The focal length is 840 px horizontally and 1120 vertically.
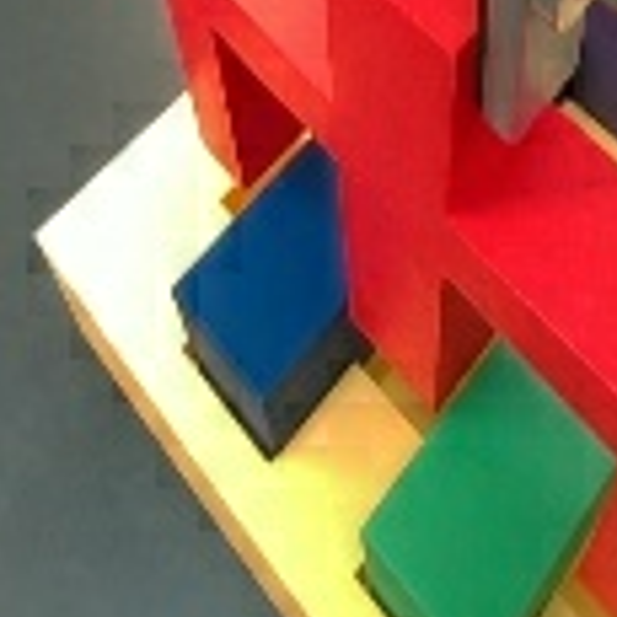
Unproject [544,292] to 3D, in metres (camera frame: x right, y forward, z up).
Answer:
(0.043, 0.148, 0.002)

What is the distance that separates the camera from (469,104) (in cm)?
14.1

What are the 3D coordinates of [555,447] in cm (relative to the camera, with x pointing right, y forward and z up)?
(5.9, 20.0, -2.5)

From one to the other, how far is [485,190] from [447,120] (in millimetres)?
22

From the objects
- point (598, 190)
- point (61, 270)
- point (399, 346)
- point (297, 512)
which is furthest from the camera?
point (61, 270)

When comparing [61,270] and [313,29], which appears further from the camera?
[61,270]

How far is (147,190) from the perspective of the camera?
27.5 centimetres

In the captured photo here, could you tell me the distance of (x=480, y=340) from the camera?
212 mm

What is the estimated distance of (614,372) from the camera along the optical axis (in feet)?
0.465

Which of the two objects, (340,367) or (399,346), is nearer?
(399,346)

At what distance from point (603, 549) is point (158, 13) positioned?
278mm

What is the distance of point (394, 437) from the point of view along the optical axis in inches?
9.23

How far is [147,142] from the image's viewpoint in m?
0.282

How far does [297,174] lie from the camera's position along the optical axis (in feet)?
0.781

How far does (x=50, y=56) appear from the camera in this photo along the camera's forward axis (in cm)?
37.7

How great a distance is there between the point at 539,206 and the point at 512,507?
0.210 ft

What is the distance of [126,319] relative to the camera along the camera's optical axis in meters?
0.258

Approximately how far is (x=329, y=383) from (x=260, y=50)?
0.081 m

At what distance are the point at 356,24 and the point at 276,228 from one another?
0.293ft

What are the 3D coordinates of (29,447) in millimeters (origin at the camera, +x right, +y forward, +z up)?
(-96, 306, -35)

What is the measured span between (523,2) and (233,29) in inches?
3.65

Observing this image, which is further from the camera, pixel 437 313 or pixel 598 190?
pixel 437 313

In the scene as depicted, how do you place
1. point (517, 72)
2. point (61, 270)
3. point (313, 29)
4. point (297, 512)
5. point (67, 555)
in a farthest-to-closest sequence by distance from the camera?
point (67, 555), point (61, 270), point (297, 512), point (313, 29), point (517, 72)
